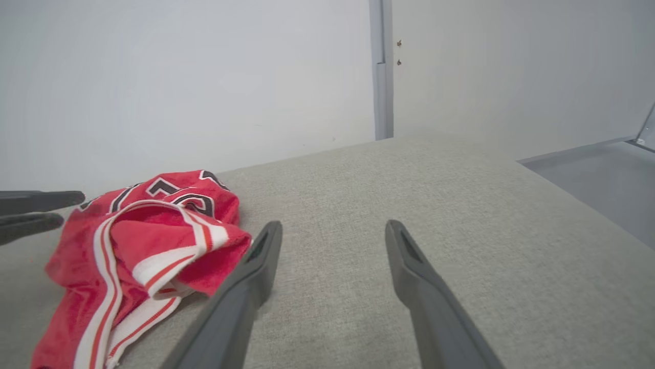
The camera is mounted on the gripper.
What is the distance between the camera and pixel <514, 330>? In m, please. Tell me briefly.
The range from the camera to pixel <514, 330> is 0.161m.
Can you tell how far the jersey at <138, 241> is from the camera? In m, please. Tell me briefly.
The z-distance from the camera to the jersey at <138, 241> is 0.166m.
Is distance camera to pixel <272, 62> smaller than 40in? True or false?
True
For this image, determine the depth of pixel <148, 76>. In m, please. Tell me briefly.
In this image, the depth of pixel <148, 76> is roughly 0.462m.
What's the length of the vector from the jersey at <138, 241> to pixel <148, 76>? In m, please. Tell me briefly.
The estimated distance from pixel <148, 76> to the jersey at <138, 241> is 0.432m.
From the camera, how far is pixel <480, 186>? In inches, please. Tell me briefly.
From the lens, pixel <480, 186> is about 11.4in away.
